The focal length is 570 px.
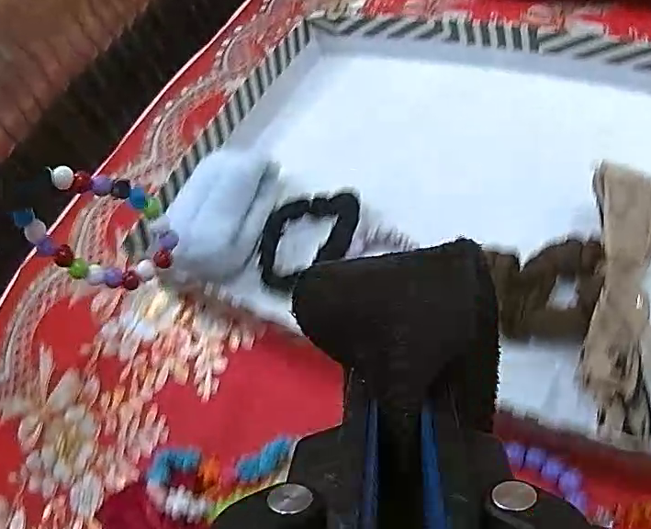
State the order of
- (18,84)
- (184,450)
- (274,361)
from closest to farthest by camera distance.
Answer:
(184,450)
(274,361)
(18,84)

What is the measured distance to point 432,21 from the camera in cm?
35.2

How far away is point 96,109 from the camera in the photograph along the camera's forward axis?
0.572 m

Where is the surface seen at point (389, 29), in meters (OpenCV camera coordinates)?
(0.043, -0.167, 0.378)

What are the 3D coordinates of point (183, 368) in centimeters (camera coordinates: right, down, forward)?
(-8.2, 5.9, 31.4)

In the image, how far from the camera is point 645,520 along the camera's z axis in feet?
0.596

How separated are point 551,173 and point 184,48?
1.665 feet

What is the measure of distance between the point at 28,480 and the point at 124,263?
166 millimetres

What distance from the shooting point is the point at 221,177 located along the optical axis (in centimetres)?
33.1

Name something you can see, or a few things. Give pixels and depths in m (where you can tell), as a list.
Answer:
- bead bracelet (108, 224)
- black cloth (402, 316): 0.120 m

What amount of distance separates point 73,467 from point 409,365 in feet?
0.906

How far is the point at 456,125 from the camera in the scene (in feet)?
1.104

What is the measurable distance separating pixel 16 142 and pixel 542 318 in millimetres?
516

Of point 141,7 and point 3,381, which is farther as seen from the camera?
point 141,7

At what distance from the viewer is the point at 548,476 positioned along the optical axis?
0.673ft

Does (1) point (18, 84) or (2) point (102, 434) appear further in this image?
(1) point (18, 84)

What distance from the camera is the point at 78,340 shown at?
14.22 inches

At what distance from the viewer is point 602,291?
21.7 centimetres
